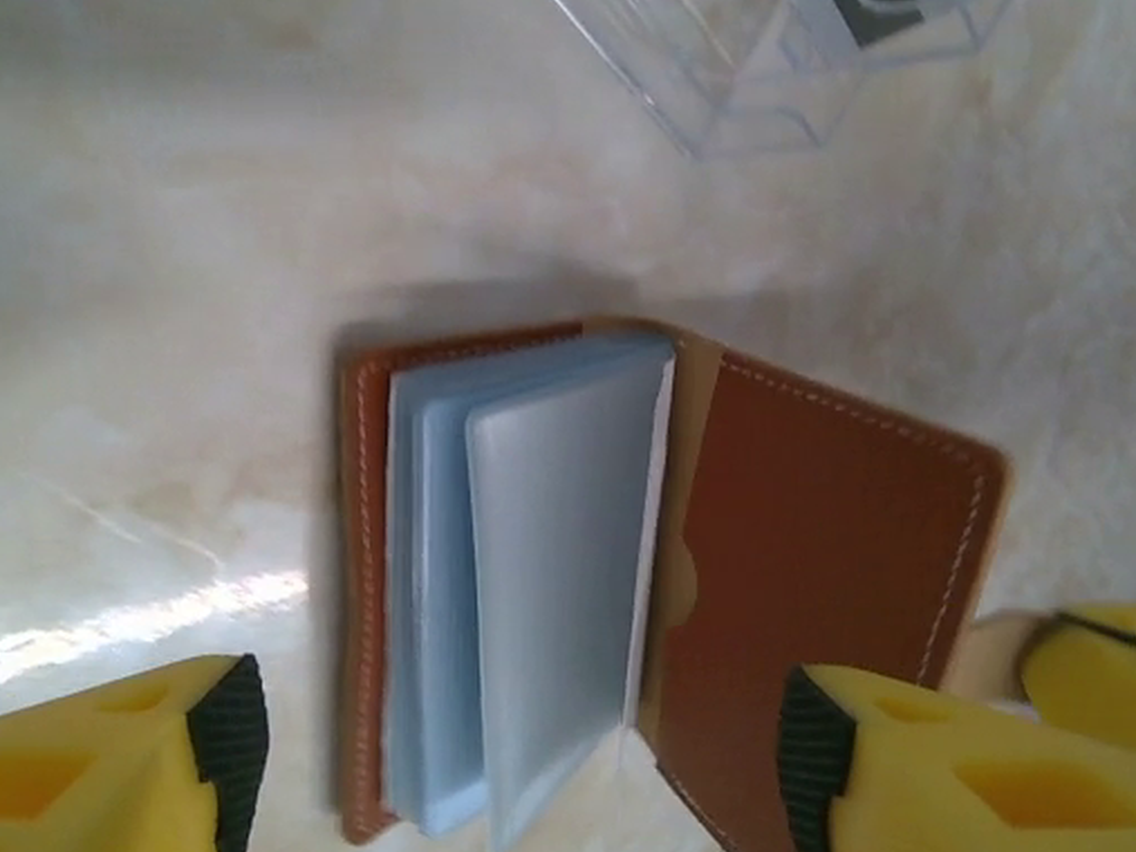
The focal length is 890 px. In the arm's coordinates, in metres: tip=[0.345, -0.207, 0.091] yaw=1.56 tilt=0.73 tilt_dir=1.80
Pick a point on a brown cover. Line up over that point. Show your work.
Brown cover: at (834, 579)
Spot straight below the gripper: (228, 485)
Offset right in the image ≈ 0.083 m
Offset up in the image ≈ -0.020 m
Image right, in the arm's axes = (cos(yaw), sin(yaw)) = (cos(1.56), sin(1.56)) = (0.011, 1.000)
Image up, in the arm's axes = (-sin(yaw), cos(yaw)) = (-1.000, 0.011)
Move = offset right × image right + offset up × image up = 0.083 × (0.011, 1.000) + (-0.020) × (-1.000, 0.011) = (0.021, 0.083) m
New position = tip + move = (0.345, -0.207) + (0.021, 0.083) = (0.366, -0.124) m
Distance to move = √(0.021² + 0.083²) = 0.086 m
Lined up already (within 0.02 m)? 0.086 ≥ 0.02, so no
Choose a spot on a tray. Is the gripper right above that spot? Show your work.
Tray: at (688, 5)
Spot straight below the gripper: (228, 485)
Offset right in the image ≈ 0.107 m
Offset up in the image ≈ 0.083 m
Image right, in the arm's axes = (cos(yaw), sin(yaw)) = (cos(1.56), sin(1.56)) = (0.011, 1.000)
Image up, in the arm's axes = (-sin(yaw), cos(yaw)) = (-1.000, 0.011)
Move = offset right × image right + offset up × image up = 0.107 × (0.011, 1.000) + 0.083 × (-1.000, 0.011) = (-0.082, 0.108) m
New position = tip + move = (0.345, -0.207) + (-0.082, 0.108) = (0.263, -0.099) m
Distance to move = √((-0.082)² + 0.108²) = 0.136 m
Lined up (within 0.02 m)? 0.136 ≥ 0.02, so no
